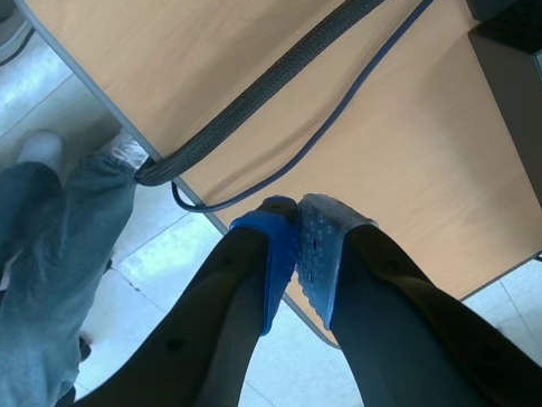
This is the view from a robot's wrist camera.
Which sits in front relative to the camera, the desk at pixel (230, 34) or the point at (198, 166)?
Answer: the desk at pixel (230, 34)
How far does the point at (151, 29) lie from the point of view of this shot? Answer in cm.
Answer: 28.4 centimetres
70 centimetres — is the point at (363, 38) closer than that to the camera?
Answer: yep
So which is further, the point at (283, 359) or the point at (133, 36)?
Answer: the point at (283, 359)
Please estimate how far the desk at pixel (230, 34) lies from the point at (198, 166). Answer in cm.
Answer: 9.9 centimetres
